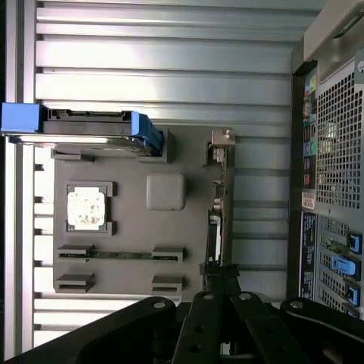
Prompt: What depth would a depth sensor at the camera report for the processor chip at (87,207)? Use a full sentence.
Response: From the viewpoint of this photo, the processor chip at (87,207) is 35.7 centimeters away.

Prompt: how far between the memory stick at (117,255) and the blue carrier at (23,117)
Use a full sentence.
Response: The real-world distance between the memory stick at (117,255) and the blue carrier at (23,117) is approximately 19.2 centimeters.

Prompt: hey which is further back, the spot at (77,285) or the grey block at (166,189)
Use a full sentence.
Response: When the spot at (77,285) and the grey block at (166,189) are compared by camera distance, the farther is the spot at (77,285).

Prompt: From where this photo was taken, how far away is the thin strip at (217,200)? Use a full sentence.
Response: The thin strip at (217,200) has a depth from the camera of 29.5 centimeters.

